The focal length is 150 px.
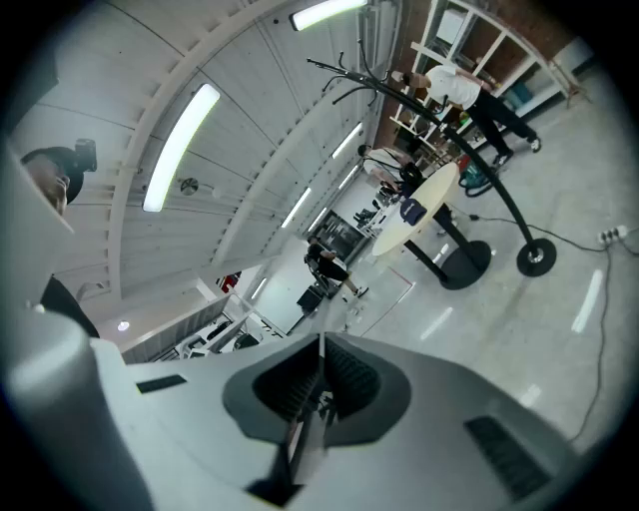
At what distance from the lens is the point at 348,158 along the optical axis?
199.16 inches

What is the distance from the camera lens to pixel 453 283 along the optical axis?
1075 millimetres

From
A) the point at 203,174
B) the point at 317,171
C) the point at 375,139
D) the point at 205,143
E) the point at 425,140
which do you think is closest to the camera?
the point at 205,143

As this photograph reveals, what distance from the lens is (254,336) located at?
7.343ft

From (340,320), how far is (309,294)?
101.82 inches

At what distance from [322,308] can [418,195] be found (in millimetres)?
4339

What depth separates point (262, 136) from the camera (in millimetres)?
1786

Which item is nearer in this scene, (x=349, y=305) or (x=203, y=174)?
(x=203, y=174)

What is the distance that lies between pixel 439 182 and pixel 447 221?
27.7cm

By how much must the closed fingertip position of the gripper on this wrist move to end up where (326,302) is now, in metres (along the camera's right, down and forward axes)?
(0.210, 1.544, 5.246)

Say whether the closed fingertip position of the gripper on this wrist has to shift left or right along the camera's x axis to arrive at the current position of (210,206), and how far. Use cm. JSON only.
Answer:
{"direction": "left", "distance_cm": 166.8}

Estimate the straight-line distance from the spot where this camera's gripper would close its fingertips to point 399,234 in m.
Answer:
1.026

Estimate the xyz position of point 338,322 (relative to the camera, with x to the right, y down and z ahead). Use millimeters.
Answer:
(383, 1396, 3138)

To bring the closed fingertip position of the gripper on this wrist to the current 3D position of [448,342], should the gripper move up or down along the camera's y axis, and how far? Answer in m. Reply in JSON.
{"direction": "down", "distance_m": 0.527}

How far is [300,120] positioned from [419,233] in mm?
2971

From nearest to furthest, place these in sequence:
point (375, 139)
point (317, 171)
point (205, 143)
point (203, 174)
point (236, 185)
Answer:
point (205, 143) < point (203, 174) < point (236, 185) < point (317, 171) < point (375, 139)

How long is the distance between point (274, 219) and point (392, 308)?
143.48 inches

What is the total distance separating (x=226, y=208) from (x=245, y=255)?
1965 mm

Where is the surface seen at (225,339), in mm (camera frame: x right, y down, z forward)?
(-1295, 1090, 1690)

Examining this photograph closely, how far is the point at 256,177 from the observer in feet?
7.706

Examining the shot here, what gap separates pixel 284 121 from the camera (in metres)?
1.855

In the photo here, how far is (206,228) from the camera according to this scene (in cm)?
211.5

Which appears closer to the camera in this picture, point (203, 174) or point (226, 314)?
point (203, 174)

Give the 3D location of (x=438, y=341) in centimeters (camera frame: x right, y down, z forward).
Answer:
(86.1, 60.9, 86.0)

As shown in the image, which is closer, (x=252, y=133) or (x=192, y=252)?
(x=252, y=133)

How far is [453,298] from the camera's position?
990mm

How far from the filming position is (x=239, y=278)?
5.159m
